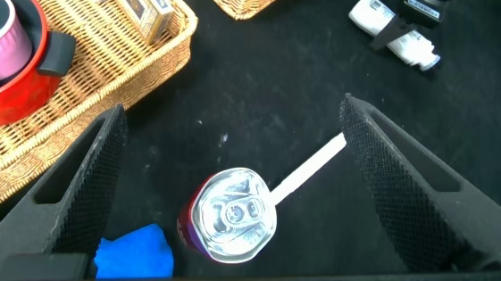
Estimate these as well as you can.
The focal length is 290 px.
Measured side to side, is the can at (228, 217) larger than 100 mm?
No
